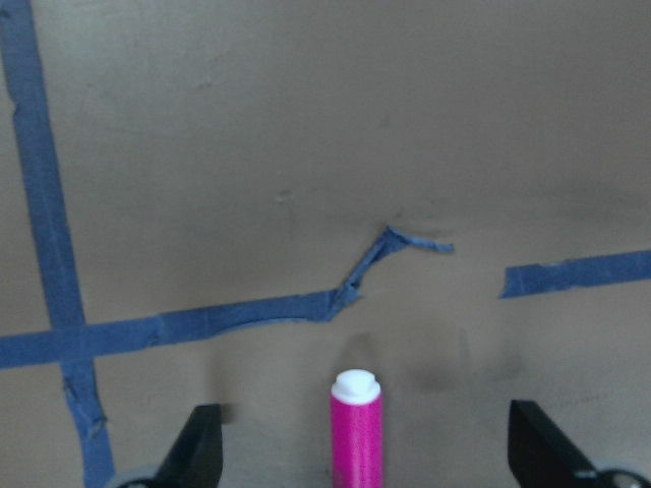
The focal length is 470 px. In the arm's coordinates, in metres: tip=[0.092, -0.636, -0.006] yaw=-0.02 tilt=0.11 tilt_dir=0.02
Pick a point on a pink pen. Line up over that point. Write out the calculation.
Pink pen: at (356, 431)
Going straight down, the gripper lands at: (363, 417)
Offset right in the image ≈ -0.004 m
Offset up in the image ≈ 0.004 m
Image right, in the arm's axes = (cos(yaw), sin(yaw)) = (cos(-0.02), sin(-0.02)) = (1.000, -0.020)
Image up, in the arm's axes = (-sin(yaw), cos(yaw)) = (0.020, 1.000)
Move = offset right × image right + offset up × image up = -0.004 × (1.000, -0.020) + 0.004 × (0.020, 1.000) = (-0.004, 0.004) m
Goal = tip + move = (0.092, -0.636) + (-0.004, 0.004) = (0.088, -0.632) m
Length of the move = √((-0.004)² + 0.004²) = 0.006 m
Lined up before the move (within 0.02 m)? 0.006 < 0.02, so yes
